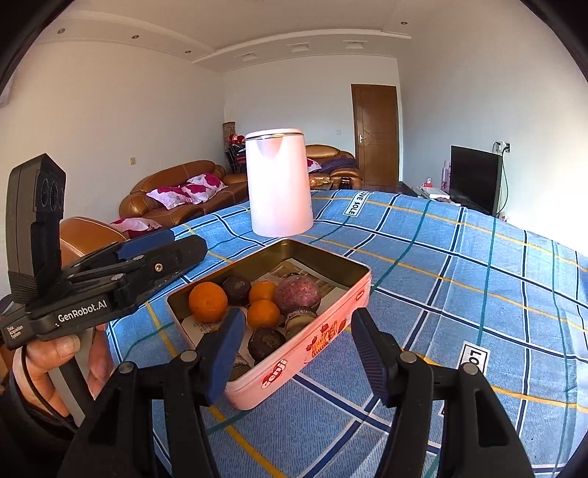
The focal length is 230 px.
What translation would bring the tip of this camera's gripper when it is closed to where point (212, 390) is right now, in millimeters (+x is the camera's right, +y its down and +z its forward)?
(-32, 15, -60)

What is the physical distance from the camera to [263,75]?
3385 millimetres

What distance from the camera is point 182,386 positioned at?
6.3 cm

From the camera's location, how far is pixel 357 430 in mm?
130

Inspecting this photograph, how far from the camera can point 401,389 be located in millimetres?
66

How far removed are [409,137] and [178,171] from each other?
3755 millimetres

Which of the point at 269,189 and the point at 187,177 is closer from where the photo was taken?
the point at 269,189

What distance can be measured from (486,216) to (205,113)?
4349 mm

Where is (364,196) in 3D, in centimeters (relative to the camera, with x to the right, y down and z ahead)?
(15.7, -13.2, 49.8)

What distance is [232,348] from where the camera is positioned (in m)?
0.101

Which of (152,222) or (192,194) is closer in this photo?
(152,222)

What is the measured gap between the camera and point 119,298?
0.081 metres

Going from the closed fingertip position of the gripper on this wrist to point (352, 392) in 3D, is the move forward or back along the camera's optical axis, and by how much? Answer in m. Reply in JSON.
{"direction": "forward", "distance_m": 0.033}

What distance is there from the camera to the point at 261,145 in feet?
1.252

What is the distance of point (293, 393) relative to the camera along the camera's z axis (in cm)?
16.9

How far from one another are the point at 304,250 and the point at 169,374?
10.73 inches

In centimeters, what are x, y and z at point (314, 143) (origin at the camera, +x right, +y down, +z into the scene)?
(33.0, -208.4, 394.5)

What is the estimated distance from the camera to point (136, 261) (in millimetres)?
100

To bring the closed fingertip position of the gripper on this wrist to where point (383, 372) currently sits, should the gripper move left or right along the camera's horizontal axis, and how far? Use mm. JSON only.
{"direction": "right", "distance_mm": 32}

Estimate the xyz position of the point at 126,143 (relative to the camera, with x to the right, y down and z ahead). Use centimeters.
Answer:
(-206.6, -134.2, 192.2)

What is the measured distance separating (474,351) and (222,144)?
4.704 meters

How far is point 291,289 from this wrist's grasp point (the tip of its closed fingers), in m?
0.101

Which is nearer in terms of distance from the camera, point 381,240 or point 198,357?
point 198,357

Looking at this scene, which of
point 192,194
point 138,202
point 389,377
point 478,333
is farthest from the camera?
point 192,194

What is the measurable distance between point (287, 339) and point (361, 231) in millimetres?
308

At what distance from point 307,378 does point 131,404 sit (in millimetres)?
161

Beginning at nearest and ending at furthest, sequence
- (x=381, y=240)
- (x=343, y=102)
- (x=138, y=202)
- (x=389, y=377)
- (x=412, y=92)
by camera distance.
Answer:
(x=389, y=377), (x=381, y=240), (x=138, y=202), (x=412, y=92), (x=343, y=102)
